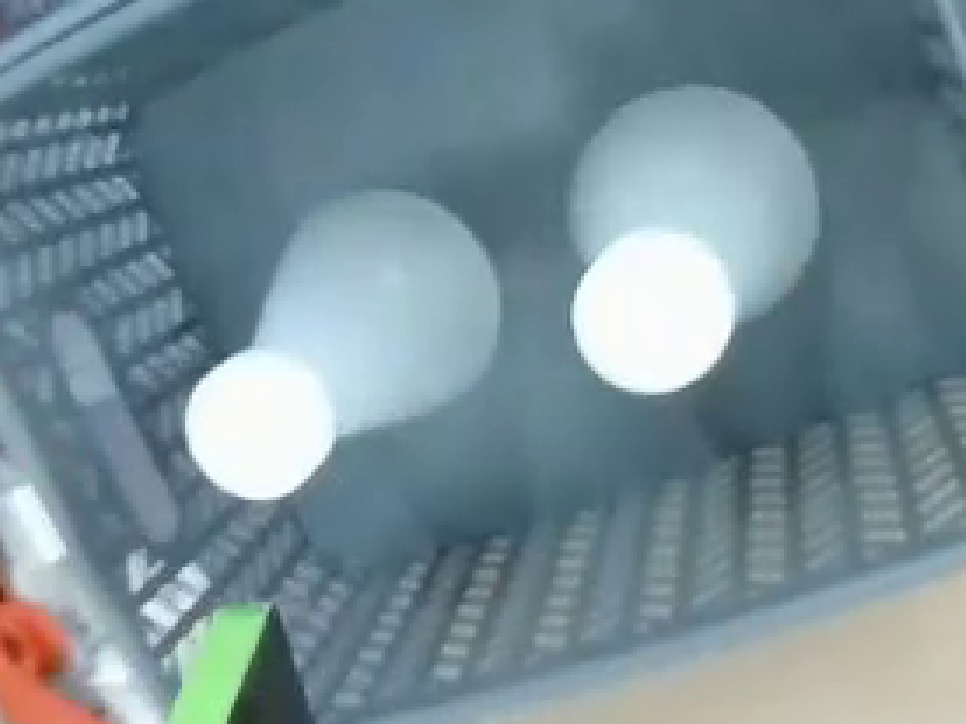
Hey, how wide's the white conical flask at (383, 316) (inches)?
2.5
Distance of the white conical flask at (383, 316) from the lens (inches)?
15.1
